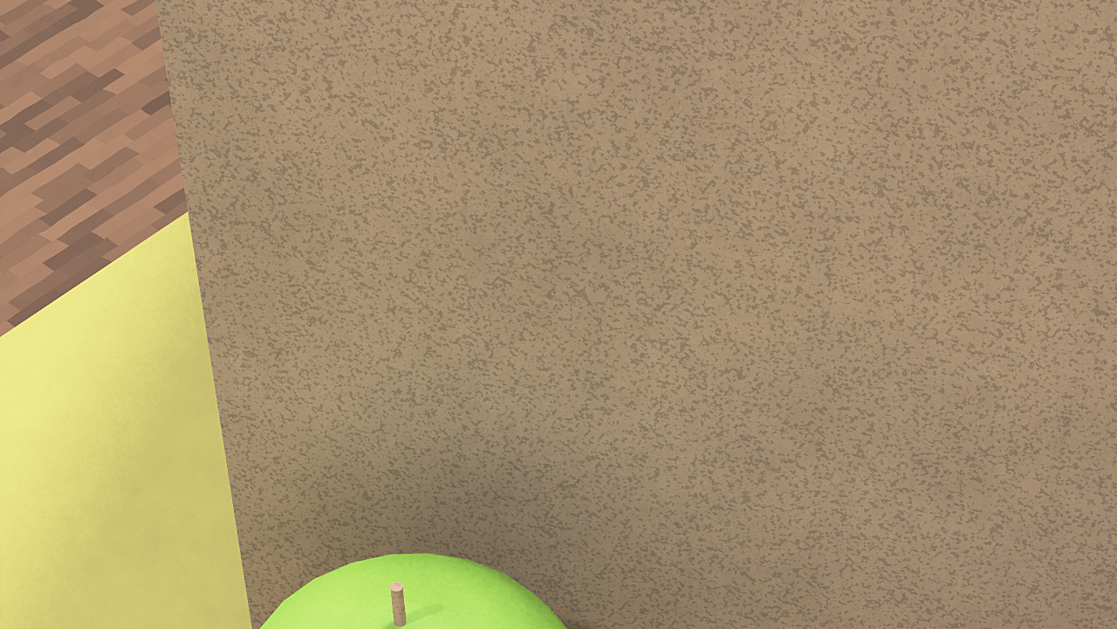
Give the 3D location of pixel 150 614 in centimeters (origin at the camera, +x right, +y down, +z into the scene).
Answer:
(-9.5, 7.0, 68.3)

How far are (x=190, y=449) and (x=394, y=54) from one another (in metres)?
0.200

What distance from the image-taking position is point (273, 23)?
0.554 metres

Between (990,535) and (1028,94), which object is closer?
(1028,94)

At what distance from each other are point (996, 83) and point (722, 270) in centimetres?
7.2

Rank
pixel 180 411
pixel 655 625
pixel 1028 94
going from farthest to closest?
pixel 180 411, pixel 655 625, pixel 1028 94

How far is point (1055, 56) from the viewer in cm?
51.7

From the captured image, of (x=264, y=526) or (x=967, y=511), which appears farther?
(x=264, y=526)

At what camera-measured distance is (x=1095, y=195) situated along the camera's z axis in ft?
1.754

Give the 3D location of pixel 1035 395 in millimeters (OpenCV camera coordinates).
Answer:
(93, 16, 570)

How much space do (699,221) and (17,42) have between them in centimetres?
145.1

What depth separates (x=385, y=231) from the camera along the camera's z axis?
58.2 centimetres

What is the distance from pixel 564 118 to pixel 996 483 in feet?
0.384

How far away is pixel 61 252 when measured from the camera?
1.784m

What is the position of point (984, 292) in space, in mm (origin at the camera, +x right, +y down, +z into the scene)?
(81, -4, 556)

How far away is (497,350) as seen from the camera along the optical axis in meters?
0.596

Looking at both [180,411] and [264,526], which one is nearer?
[264,526]

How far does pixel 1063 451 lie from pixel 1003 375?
2.2 cm

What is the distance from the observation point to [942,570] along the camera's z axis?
60.7 centimetres

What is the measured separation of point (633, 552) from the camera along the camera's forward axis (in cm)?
62.6

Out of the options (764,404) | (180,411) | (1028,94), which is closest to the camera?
(1028,94)

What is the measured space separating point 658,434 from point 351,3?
11.5 cm

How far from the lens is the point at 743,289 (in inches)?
22.43
